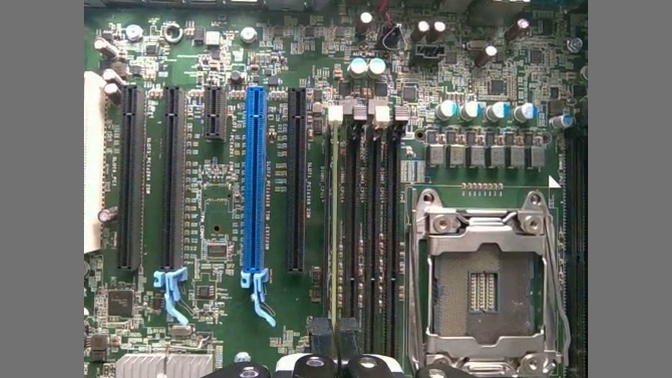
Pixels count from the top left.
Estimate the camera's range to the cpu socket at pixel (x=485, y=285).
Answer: Roughly 208mm.
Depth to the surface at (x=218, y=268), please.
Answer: Roughly 199mm.
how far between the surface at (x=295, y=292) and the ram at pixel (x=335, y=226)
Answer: Roughly 40mm.
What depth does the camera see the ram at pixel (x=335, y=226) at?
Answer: Roughly 199mm.
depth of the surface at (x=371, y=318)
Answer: Roughly 203mm.
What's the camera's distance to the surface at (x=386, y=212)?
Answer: Roughly 204mm.
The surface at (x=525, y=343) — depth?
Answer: Roughly 206mm.
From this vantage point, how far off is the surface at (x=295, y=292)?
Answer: Roughly 202mm.
